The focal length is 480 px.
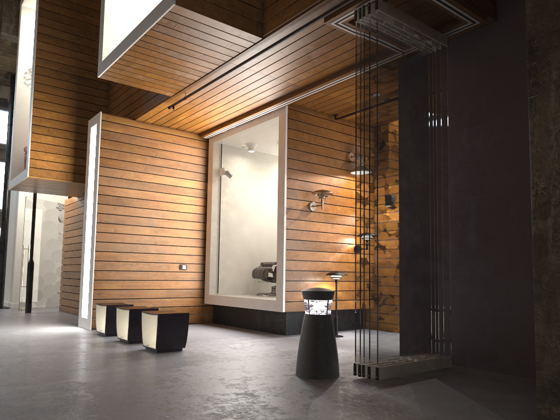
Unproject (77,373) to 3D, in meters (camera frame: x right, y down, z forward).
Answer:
(-1.58, 1.09, 3.78)

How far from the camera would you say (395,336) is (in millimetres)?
3739

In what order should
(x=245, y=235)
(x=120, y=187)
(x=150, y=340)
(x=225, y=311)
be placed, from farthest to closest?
(x=245, y=235), (x=225, y=311), (x=120, y=187), (x=150, y=340)

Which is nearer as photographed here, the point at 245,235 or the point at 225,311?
the point at 225,311

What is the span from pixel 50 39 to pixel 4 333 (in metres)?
4.62

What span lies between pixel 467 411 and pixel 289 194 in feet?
12.9

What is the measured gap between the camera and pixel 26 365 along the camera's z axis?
411 centimetres

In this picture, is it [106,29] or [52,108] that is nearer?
[106,29]

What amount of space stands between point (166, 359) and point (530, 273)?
10.7ft

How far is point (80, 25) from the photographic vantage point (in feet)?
26.2

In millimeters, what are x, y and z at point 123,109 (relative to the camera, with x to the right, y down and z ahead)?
(-2449, -1962, 7596)

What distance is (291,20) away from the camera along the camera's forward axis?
436 centimetres

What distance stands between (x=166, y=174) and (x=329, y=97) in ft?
9.36

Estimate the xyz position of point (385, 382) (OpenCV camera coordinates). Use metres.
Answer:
(0.80, 1.12, 3.64)

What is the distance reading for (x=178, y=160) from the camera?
301 inches

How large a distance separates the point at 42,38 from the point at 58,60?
0.39 m

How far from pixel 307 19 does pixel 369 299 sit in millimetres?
2524

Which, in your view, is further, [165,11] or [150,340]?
[150,340]

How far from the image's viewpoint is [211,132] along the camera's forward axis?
7582 mm

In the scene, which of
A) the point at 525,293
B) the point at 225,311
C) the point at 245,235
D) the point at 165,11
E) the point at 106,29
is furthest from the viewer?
the point at 245,235

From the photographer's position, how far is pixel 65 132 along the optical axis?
7.74 meters

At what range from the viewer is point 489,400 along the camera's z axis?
10.4 feet

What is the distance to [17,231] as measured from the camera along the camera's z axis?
10.4 meters
